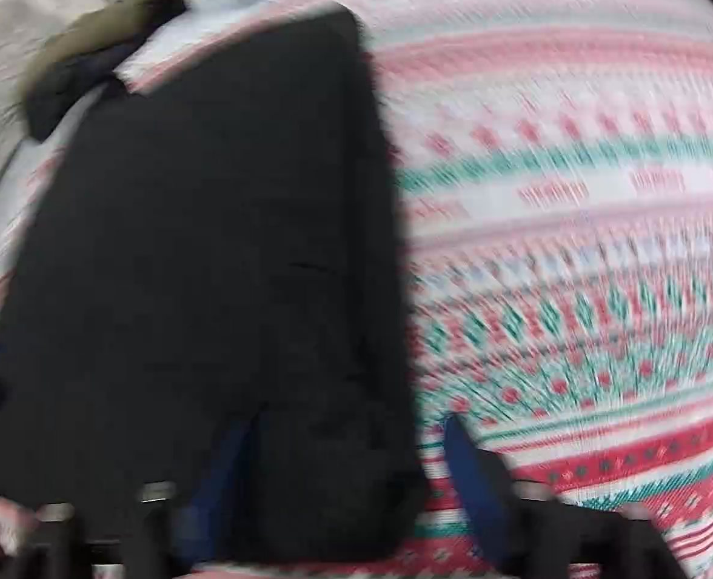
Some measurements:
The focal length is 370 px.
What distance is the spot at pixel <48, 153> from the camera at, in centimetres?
59.8 centimetres.
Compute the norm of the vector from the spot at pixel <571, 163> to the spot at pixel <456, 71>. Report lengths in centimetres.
13.2 centimetres.
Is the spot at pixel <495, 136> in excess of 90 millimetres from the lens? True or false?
True.
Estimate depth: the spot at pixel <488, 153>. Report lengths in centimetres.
21.9 centimetres.
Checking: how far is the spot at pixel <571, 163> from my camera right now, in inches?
7.9 inches.
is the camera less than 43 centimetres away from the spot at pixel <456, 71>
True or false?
True.
